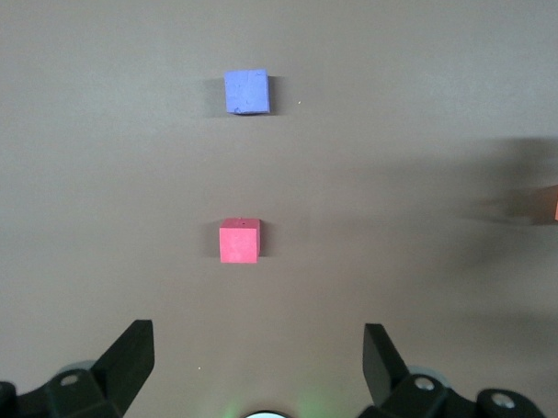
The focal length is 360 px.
the point at (461, 139) distance to camera (cm) = 59
the red-pink cube at (240, 241) camera range (cm) = 57
closer one (the point at (479, 362), the point at (43, 80)) = point at (43, 80)
depth reading for the point at (9, 329) (cm) = 68
the point at (243, 286) distance from lens (cm) = 65
the point at (413, 314) depth (cm) = 66
Euclidean the red-pink cube at (240, 241)–the point at (413, 314) (cm) = 35
